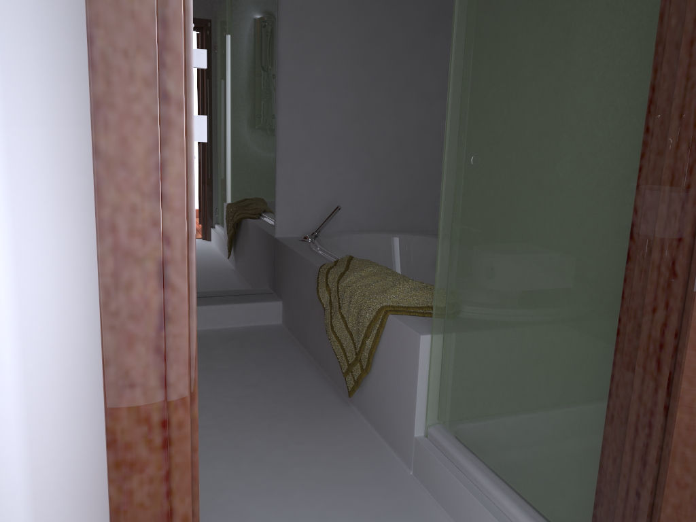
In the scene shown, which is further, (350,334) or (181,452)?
(350,334)

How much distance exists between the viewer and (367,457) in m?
1.96

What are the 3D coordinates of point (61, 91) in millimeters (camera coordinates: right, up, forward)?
(-264, 156, 556)

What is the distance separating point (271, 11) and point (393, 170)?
3.62 ft

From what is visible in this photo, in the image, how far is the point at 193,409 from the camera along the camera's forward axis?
0.64m

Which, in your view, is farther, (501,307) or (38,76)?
(501,307)

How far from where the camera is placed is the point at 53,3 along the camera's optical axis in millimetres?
540

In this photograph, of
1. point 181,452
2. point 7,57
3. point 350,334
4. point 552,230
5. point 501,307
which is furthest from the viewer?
point 350,334

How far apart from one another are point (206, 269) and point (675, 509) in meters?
2.72

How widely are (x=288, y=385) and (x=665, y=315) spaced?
182cm

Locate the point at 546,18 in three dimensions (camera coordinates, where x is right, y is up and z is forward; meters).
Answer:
(0.43, 0.53, 1.31)

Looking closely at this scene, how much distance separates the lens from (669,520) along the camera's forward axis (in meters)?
0.89

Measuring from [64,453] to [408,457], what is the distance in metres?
1.42

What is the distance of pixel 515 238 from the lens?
4.73 ft

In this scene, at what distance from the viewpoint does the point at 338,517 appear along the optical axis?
165 centimetres

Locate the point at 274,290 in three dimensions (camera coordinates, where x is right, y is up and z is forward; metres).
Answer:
(-0.42, -0.17, 3.45)

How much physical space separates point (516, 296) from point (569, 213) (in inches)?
10.3

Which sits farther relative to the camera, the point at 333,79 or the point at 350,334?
the point at 333,79

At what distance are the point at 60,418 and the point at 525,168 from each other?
112cm

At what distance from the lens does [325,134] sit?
133 inches

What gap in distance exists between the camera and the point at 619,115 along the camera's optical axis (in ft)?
3.71

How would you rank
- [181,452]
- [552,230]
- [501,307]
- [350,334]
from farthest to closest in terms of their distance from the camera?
[350,334]
[501,307]
[552,230]
[181,452]

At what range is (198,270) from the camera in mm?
3266
